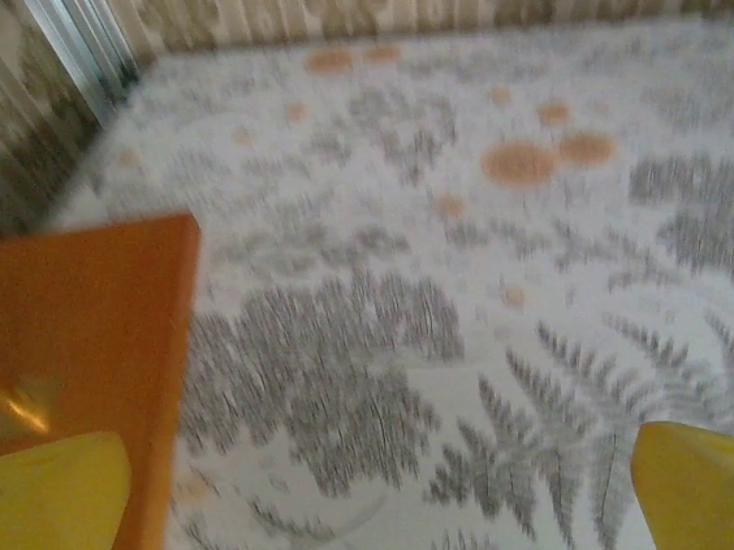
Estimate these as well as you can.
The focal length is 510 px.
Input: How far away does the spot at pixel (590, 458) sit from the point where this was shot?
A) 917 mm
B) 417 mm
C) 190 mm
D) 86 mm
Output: C) 190 mm
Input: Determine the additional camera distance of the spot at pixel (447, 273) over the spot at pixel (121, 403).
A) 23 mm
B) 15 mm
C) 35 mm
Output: C) 35 mm
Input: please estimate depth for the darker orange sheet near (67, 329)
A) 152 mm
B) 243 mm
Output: B) 243 mm
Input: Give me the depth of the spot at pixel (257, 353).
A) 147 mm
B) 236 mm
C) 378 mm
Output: B) 236 mm
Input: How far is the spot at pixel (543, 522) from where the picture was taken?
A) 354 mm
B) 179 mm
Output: B) 179 mm
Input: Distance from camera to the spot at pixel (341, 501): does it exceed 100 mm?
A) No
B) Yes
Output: B) Yes
